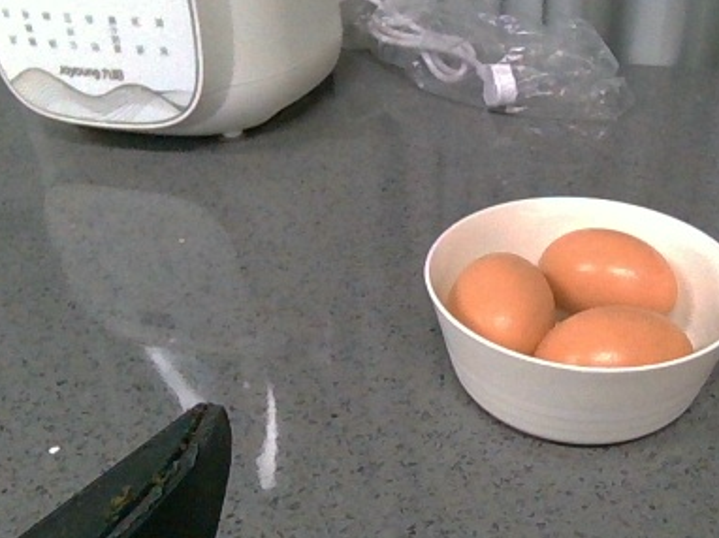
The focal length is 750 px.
### Is the topmost egg at (595,266) less than 10 inches from the gripper's fingertips? True or false?
True

### Relative to the gripper, how far over to the left or right is the white bowl at (569,403)? No need to be exact.
Right 1 inch

